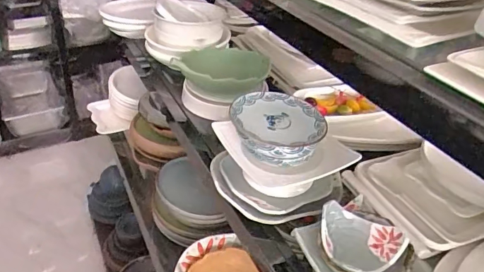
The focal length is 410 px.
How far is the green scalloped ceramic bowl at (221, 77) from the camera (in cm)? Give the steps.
Endpoints: (171, 64), (270, 67)
Real size ≈ 24.2 cm
Size in the image = sqrt((270 - 171)^2 + (67 - 64)^2) = 99 px
Distance = focal length * real size / size in the image = 410 * 24.2 / 99 = 100.2 cm
